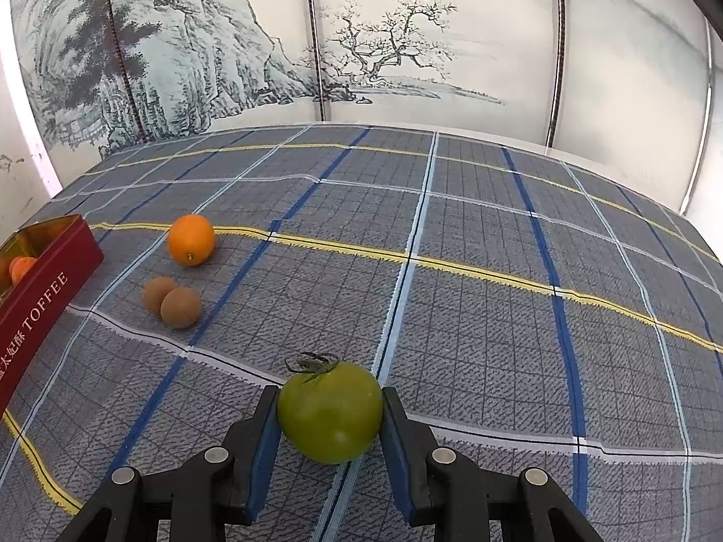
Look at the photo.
the round green tomato located at 329,410 z distance from camera: 99mm
the round green tomato located at 329,410 width (real): 36mm
